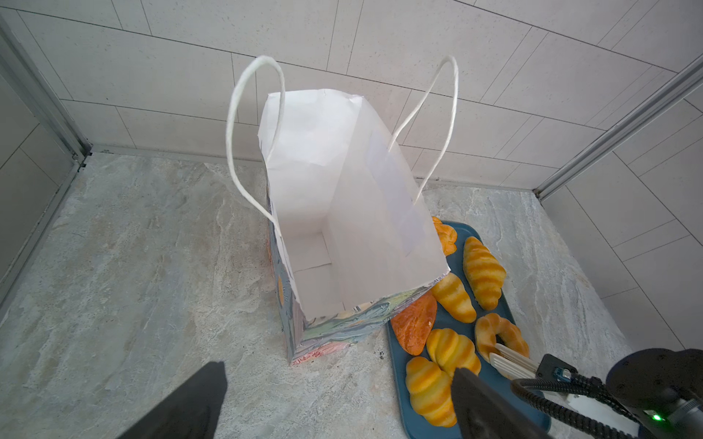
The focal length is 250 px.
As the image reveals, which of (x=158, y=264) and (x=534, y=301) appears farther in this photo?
(x=534, y=301)

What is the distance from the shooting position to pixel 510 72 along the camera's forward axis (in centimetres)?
48.1

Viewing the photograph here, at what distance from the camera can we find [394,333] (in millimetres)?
427

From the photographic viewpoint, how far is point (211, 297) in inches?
15.35

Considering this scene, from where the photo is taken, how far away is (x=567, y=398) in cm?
27.0

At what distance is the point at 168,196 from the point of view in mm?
462

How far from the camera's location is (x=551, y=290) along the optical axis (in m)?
0.570

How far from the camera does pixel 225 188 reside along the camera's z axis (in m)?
0.498

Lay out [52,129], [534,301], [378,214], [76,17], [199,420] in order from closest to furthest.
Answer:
[199,420] < [378,214] < [76,17] < [52,129] < [534,301]

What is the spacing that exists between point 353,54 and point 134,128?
1.453ft

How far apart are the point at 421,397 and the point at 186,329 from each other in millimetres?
357

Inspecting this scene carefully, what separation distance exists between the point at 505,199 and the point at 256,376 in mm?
748

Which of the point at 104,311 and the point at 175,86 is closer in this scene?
the point at 104,311

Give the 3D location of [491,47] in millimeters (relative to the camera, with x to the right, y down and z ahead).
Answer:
(274, -312, 442)

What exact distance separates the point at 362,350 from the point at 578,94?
674 mm

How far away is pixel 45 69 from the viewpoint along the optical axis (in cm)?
39.2

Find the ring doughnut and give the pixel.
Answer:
(485, 329)

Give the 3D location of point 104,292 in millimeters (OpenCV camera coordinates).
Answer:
(-344, 80, 360)
